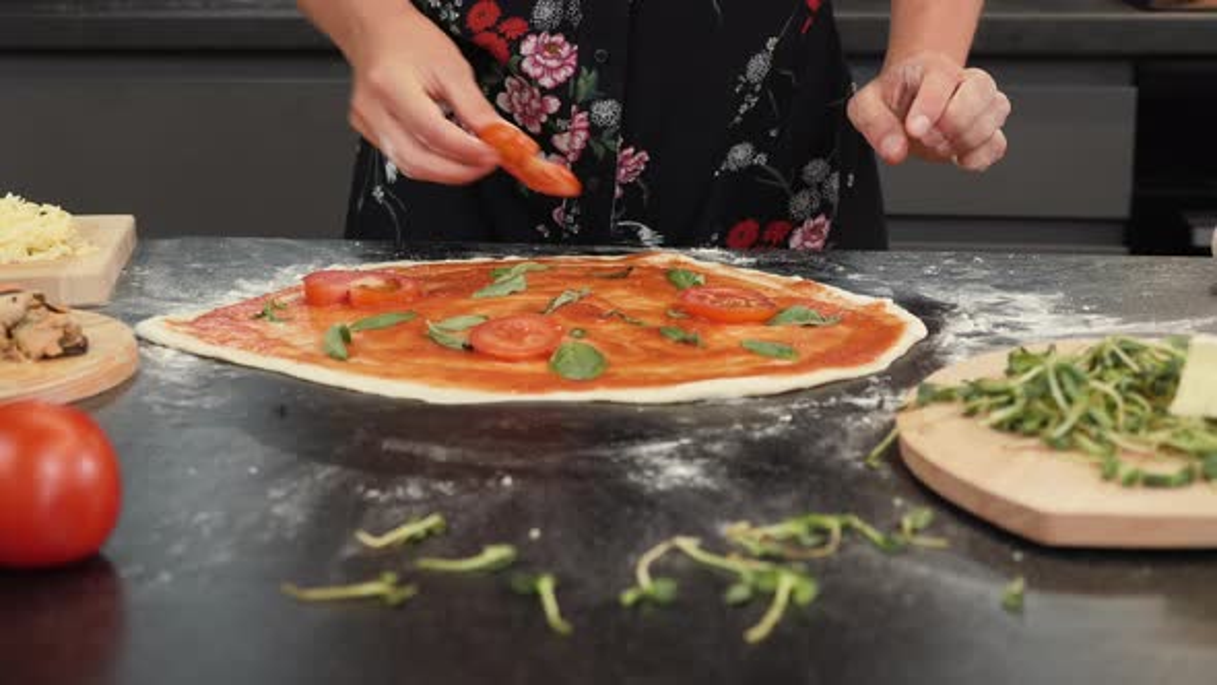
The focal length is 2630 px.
Quick question, how long is the raw pizza dough, in m?
0.42

From the camera, how far is the raw pizza dough, in m?
1.39

